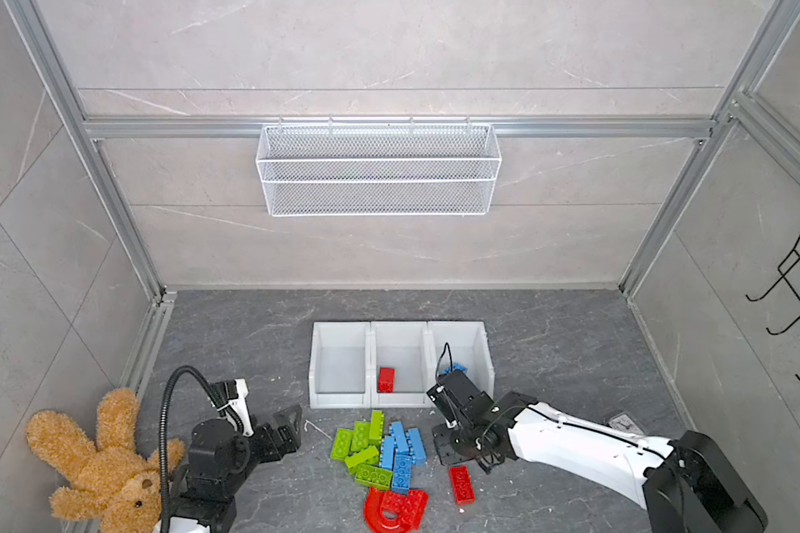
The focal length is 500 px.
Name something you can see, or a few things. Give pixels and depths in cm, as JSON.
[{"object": "long red lego brick", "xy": [461, 482], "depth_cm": 90.2}, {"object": "red lego brick on arch", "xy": [411, 506], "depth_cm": 86.1}, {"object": "red arch lego piece", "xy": [378, 522], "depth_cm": 86.3}, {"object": "brown teddy bear", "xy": [114, 487], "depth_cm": 82.5}]
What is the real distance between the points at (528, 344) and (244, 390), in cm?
65.5
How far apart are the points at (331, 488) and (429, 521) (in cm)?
18.7
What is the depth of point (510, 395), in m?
0.673
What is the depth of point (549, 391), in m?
1.039
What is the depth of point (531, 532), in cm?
86.1
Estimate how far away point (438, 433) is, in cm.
81.5
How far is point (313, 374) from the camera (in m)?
0.977
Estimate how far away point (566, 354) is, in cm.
111.1
